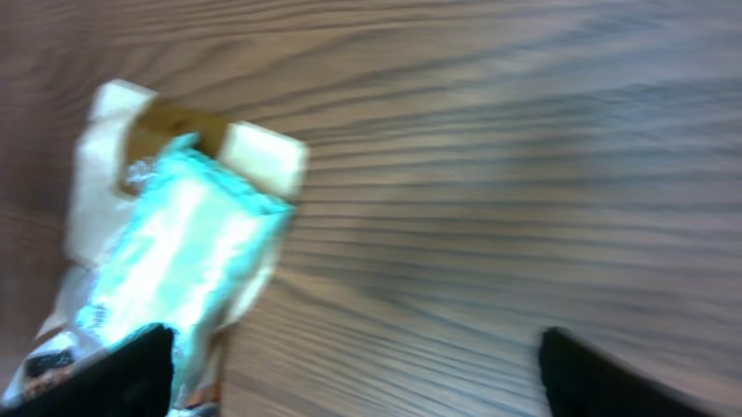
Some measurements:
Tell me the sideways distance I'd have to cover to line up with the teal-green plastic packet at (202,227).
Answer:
left 7.8 cm
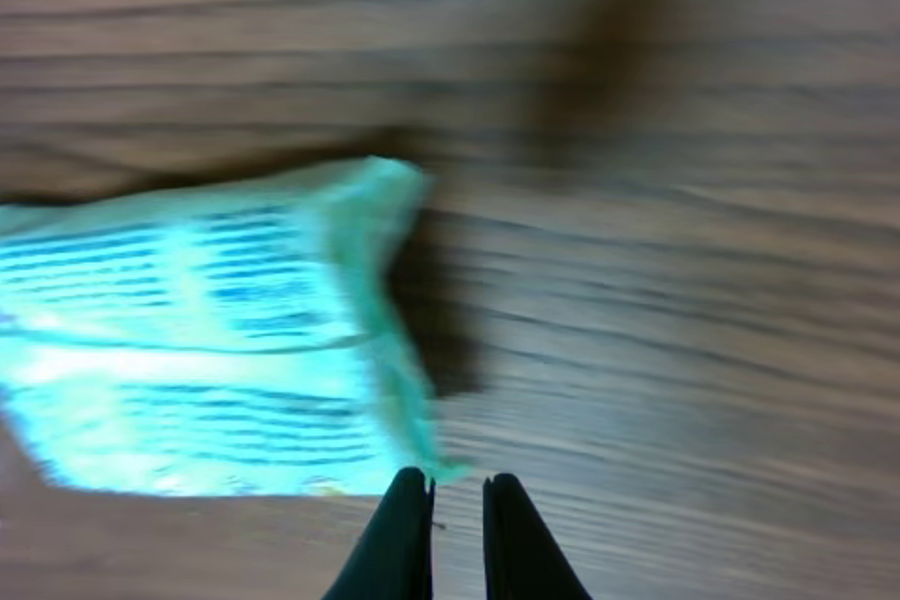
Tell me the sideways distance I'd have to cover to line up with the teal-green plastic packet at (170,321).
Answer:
left 5.8 cm
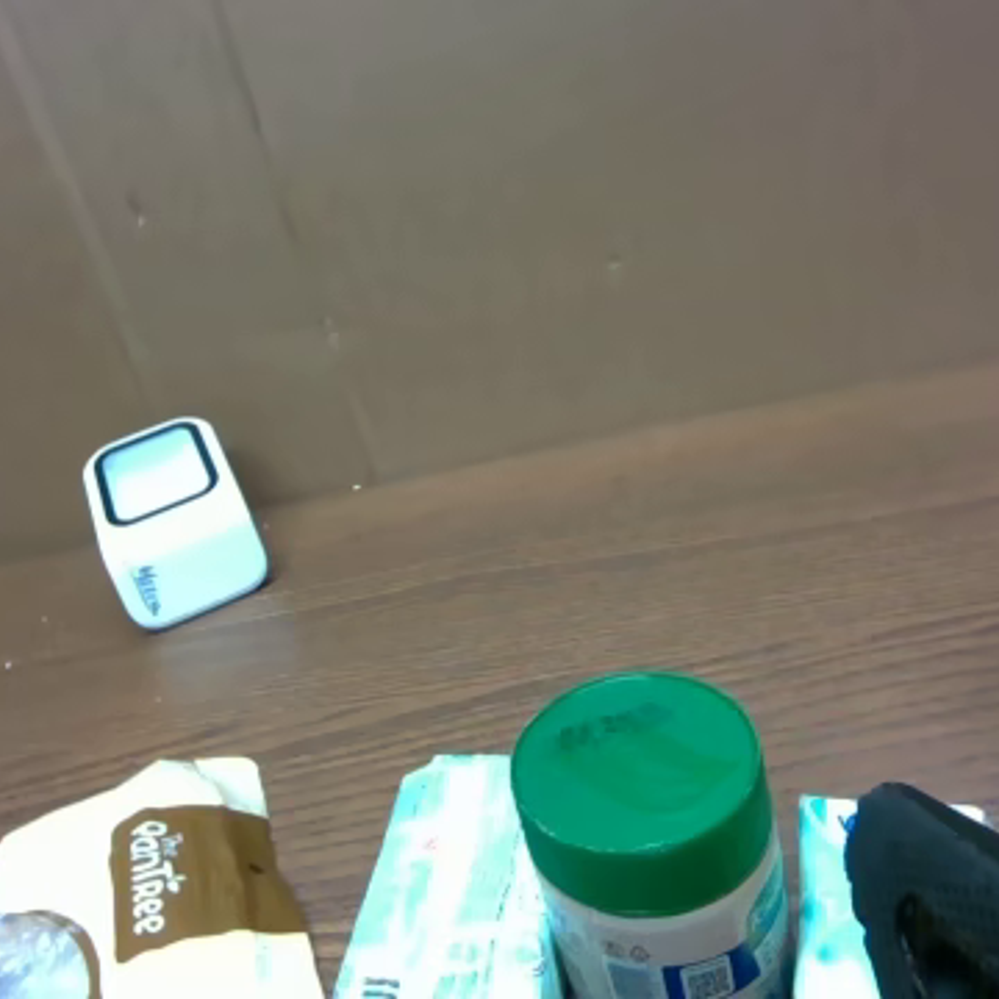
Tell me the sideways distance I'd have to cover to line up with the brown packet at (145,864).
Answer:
left 10.2 cm
